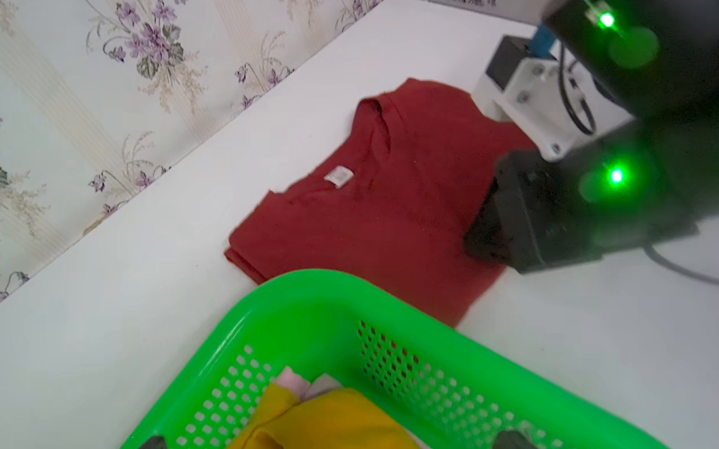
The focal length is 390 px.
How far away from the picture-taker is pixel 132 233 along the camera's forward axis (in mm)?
430

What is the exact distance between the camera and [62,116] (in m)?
0.406

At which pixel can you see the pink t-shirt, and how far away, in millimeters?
(292, 380), 259 millimeters

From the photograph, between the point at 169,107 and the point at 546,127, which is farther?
the point at 169,107

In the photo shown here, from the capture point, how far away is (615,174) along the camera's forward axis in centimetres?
20.0

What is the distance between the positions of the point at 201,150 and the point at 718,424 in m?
0.532

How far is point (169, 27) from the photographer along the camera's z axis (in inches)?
17.64

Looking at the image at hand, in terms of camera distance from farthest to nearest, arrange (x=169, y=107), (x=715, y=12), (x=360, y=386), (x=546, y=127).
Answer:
(x=169, y=107)
(x=360, y=386)
(x=546, y=127)
(x=715, y=12)

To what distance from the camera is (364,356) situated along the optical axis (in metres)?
0.257

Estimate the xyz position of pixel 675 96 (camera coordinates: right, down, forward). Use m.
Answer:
(0.115, -0.044, 0.149)

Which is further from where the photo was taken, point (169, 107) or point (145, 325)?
point (169, 107)

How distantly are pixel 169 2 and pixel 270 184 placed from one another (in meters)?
0.230

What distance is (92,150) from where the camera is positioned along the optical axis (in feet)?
1.450

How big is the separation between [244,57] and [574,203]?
1.529 ft

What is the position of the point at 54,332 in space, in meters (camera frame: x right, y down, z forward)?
(-0.308, 0.102, 0.370)

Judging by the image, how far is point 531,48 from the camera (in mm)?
255

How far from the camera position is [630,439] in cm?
16.6

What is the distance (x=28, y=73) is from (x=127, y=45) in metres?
0.101
